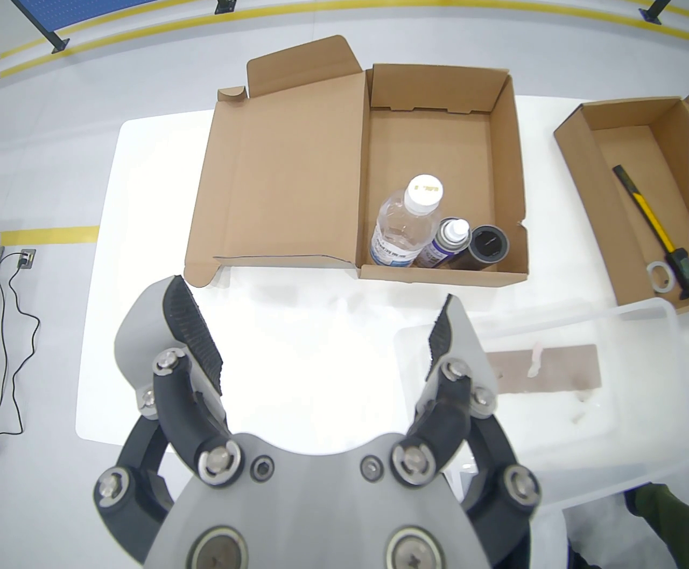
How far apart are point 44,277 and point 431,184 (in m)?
1.952

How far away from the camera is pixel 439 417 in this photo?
7.2cm

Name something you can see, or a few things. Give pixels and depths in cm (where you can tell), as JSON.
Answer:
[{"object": "clear plastic tray", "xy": [591, 430]}, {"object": "black tube", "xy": [486, 245], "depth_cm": 33.2}, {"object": "water bottle", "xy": [405, 227]}, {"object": "spray can", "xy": [448, 241], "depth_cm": 29.2}]

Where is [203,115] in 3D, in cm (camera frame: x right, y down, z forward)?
(-23.2, -32.6, 47.1)

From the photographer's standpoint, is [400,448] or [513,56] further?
[513,56]

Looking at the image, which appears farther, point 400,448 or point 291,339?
point 291,339

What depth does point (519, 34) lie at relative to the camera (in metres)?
1.400

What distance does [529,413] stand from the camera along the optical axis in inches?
13.48

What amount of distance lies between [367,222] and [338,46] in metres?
0.258

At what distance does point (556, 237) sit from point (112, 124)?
85.45 inches

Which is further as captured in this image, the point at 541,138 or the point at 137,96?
the point at 137,96

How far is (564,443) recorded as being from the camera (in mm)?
331

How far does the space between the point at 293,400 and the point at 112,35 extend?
291.7 centimetres

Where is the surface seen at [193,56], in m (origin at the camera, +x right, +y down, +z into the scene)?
(-0.825, -1.435, 1.500)

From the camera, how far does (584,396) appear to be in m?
0.337

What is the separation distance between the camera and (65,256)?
130.4 cm

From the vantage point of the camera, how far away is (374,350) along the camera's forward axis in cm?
37.8

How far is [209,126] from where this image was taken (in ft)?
1.525
